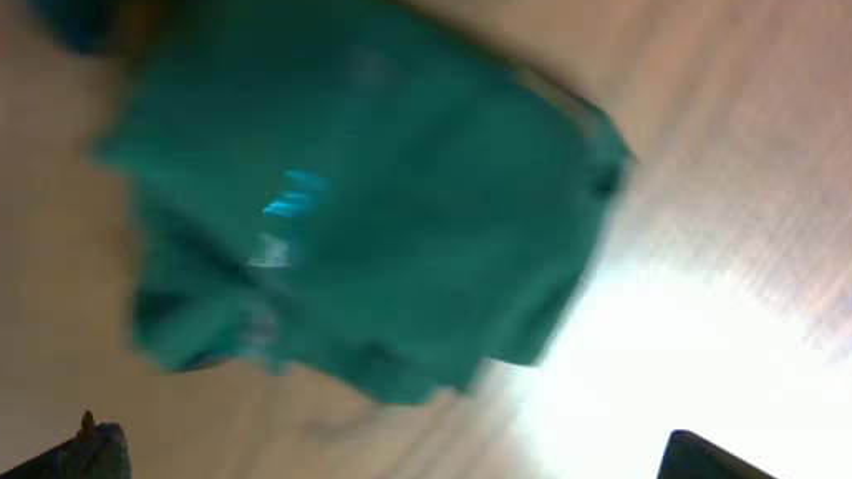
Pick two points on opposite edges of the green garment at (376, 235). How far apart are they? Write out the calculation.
Physical size ≈ 18.3 cm
Endpoints: (128, 102), (552, 329)
Size in pixels = sqrt((552 - 128)^2 + (329 - 102)^2) = 481 px
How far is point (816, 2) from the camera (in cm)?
18.9
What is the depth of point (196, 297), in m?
0.202
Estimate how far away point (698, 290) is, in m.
0.225
